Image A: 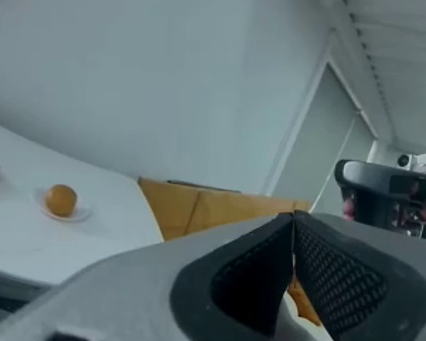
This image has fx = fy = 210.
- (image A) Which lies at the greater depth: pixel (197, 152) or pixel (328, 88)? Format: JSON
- {"answer": "pixel (328, 88)"}
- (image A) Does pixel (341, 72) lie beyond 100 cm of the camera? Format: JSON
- {"answer": true}
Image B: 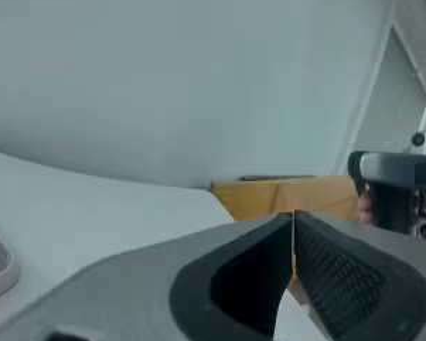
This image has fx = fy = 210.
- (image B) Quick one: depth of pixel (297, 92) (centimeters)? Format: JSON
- {"answer_cm": 95}
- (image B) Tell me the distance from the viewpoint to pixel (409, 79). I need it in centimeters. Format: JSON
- {"answer_cm": 189}
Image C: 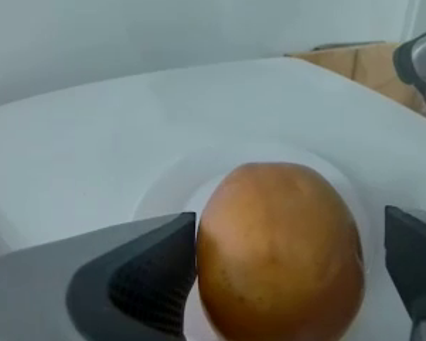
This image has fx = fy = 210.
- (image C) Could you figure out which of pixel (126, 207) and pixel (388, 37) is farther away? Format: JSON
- {"answer": "pixel (388, 37)"}
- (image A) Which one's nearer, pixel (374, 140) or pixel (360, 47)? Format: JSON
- {"answer": "pixel (360, 47)"}
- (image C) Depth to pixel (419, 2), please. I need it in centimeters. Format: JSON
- {"answer_cm": 60}
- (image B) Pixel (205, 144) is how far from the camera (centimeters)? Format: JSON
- {"answer_cm": 87}
